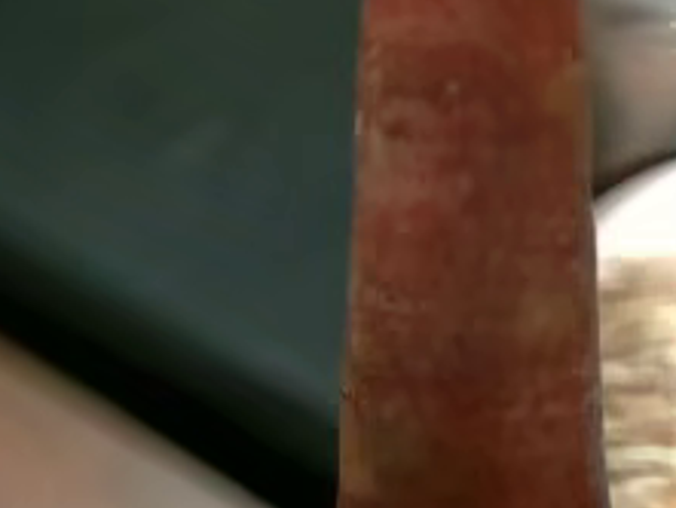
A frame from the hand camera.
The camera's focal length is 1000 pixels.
<question>Does the camera see the surface at (570, 191) at a greater distance than the surface at (218, 221)? Reply YES or NO.</question>
<answer>NO</answer>
<question>What is the depth value of the surface at (218, 255) (m)?</question>
<answer>0.381 m</answer>
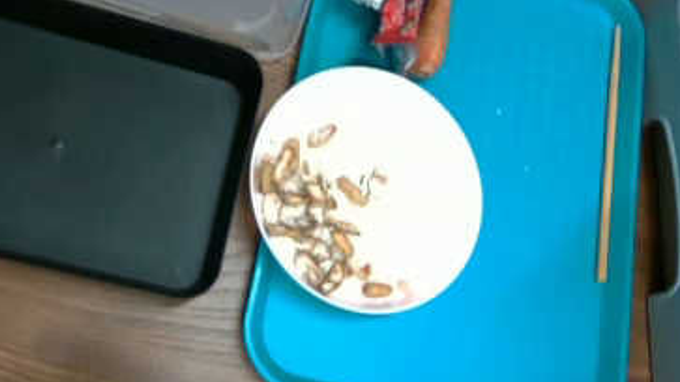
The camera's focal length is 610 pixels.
<question>Does the camera see the surface at (424, 296) at a greater distance than the surface at (649, 21)? Reply YES or NO.</question>
<answer>NO</answer>
<question>What is the depth value of the surface at (197, 358) (m)?</question>
<answer>0.417 m</answer>
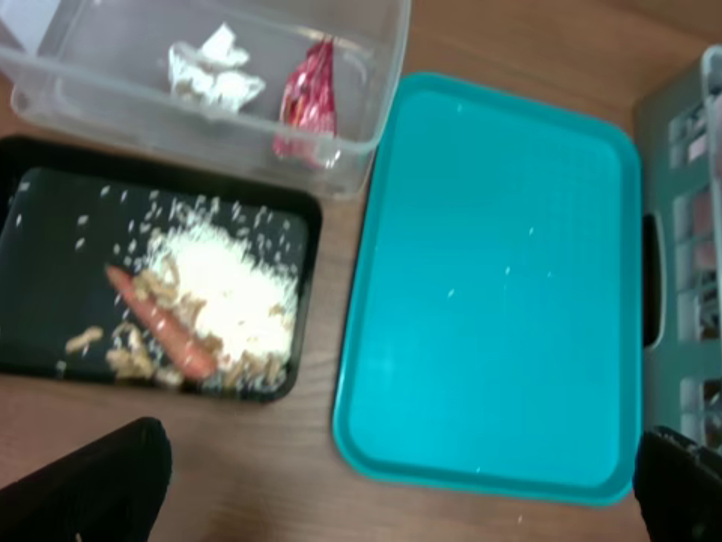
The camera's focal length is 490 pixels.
<question>Does the camera see the surface at (560, 241) at a greater distance than the surface at (63, 350)? Reply YES or NO.</question>
<answer>YES</answer>
<question>What is the depth value of the surface at (713, 273) (m)?</question>
<answer>0.435 m</answer>
